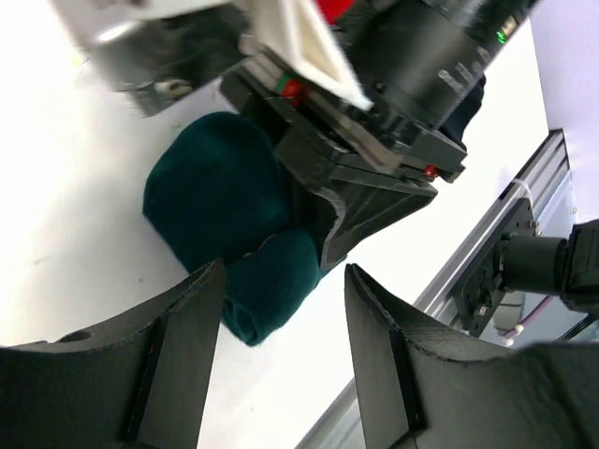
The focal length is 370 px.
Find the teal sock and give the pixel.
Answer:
(220, 196)

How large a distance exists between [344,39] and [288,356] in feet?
0.623

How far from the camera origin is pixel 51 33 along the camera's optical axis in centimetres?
15.6

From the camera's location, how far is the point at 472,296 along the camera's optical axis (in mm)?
373

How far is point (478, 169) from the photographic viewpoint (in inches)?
15.87

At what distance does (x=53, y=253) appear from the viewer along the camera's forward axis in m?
0.158

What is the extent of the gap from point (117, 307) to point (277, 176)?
0.366 feet

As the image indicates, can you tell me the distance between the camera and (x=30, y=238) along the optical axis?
15.3cm

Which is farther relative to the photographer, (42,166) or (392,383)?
(42,166)

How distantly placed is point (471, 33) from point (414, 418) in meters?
0.118

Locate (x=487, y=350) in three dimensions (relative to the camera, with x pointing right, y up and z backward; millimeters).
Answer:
(35, -23, -67)

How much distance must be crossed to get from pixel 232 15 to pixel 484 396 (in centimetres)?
8.4

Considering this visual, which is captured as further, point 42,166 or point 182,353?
point 42,166

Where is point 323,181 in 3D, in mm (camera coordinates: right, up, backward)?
(8, 14, -115)

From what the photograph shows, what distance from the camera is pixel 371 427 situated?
0.317 feet

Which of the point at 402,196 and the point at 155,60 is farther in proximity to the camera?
the point at 402,196

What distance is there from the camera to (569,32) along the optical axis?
0.491m

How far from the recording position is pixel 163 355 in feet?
0.276
